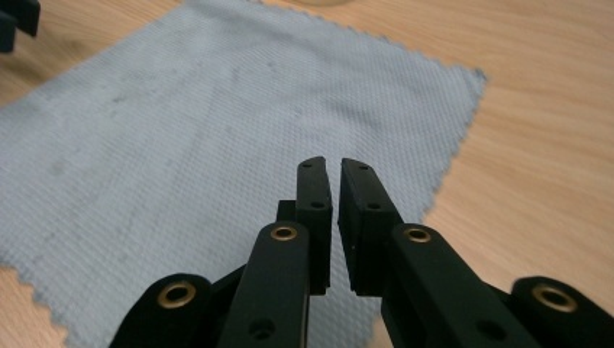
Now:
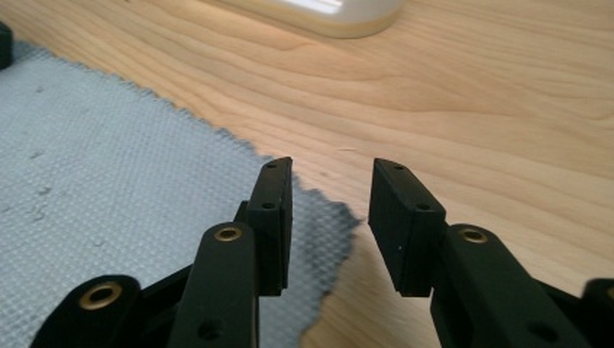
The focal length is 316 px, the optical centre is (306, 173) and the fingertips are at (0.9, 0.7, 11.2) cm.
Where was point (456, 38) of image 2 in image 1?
[397, 10]
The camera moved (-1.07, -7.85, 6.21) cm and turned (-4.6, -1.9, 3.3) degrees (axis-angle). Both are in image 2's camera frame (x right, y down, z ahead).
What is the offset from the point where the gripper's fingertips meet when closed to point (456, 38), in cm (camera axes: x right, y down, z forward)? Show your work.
Same point in image 1: (397, 10)
Lens distortion: small
Corrected for the turn = (397, 10) rotated by (4.6, 1.9, -3.3) degrees = (402, -31)
Disparity in y = -31 - 38 = -69 px
Pixels from centre = -31 - 173 = -204 px
Depth = (focal length · move down - pixels from centre · move ahead) / disparity = (316 · (-7.85) - (-204) · 6.21) / (-69) = (-2480.6 - (-1266.84)) / (-69) = -1213.76 / (-69) = 17.6 cm
Right of the camera ≈ 8.4 cm
Down from the camera ≈ -7.6 cm
Offset = (right, down, depth) - fingertips = (8.4, -7.6, 17.6) - (0.9, 0.7, 11.2) = (7.5, -8.3, 6.4) cm
Between the fingers? no
